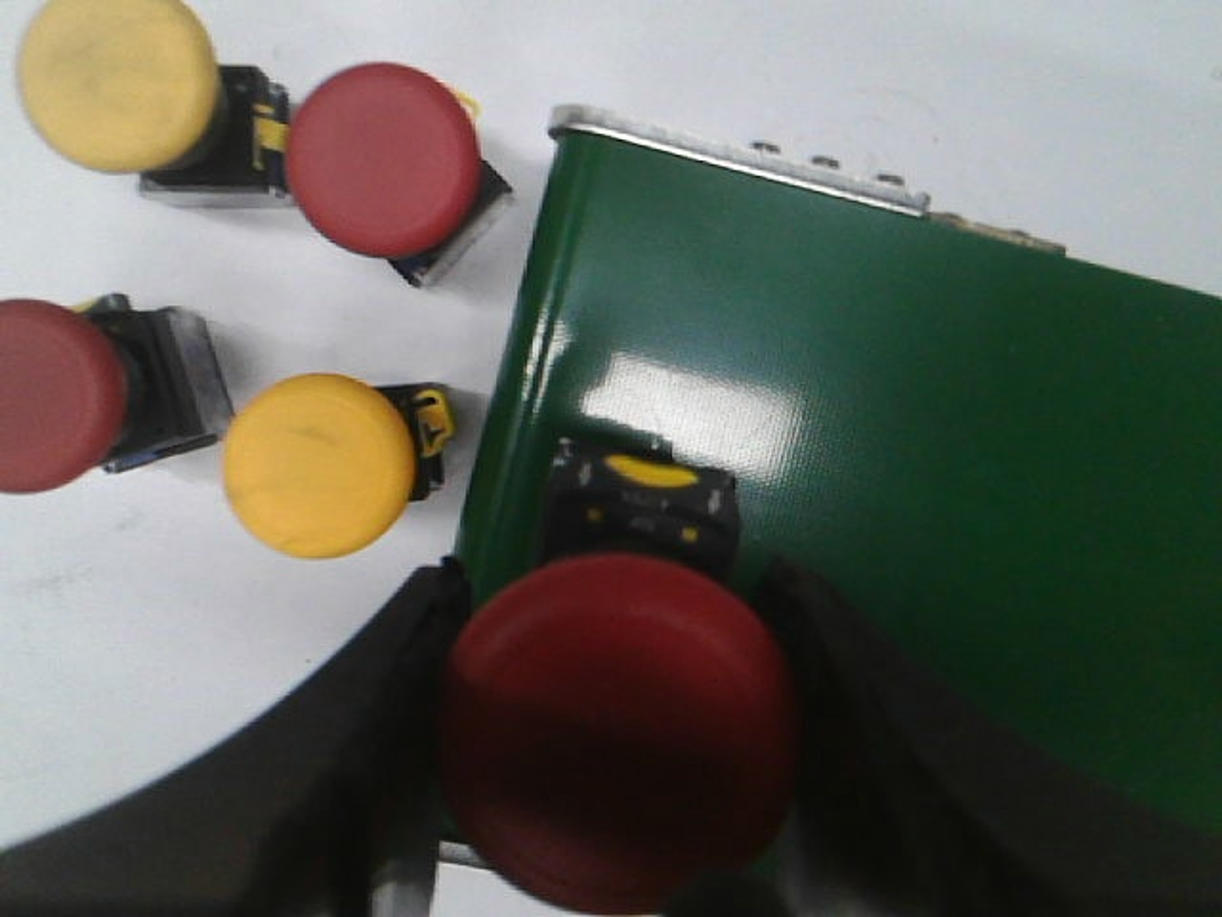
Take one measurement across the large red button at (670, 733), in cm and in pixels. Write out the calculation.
Real size ~ 3.9 cm
Edges: (442, 733), (797, 733)
Apparent size = 797 - 442 = 355 px
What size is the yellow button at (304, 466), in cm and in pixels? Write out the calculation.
Real size ~ 3.8 cm
Edges: (224, 466), (415, 466)
Apparent size = 415 - 224 = 191 px
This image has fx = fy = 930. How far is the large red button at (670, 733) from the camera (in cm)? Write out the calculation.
Depth = focal length * real size / apparent size = 930 * 3.9 / 355 = 10.2 cm
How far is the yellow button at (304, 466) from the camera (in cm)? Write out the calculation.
Depth = focal length * real size / apparent size = 930 * 3.8 / 191 = 18.5 cm
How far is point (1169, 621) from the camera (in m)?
0.205
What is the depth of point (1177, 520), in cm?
20.4
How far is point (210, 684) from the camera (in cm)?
26.1
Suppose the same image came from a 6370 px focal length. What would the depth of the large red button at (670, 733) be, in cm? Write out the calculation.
Depth = focal length * real size / apparent size = 6370 * 3.9 / 355 = 70.0 cm
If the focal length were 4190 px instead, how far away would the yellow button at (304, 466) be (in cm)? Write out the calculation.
Depth = focal length * real size / apparent size = 4190 * 3.8 / 191 = 83.4 cm
